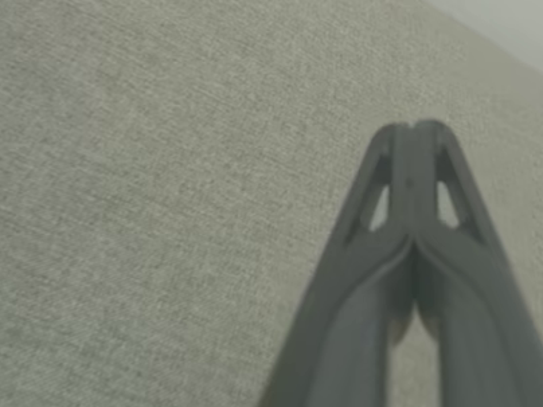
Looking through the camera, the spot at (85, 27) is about 26.1 centimeters away.
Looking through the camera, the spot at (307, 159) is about 26.8 centimeters away.
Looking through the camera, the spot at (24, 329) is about 19.4 centimeters away.
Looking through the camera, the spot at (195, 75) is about 27.0 centimeters away.
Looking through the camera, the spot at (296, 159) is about 26.5 centimeters away.
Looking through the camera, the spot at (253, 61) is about 29.0 centimeters away.
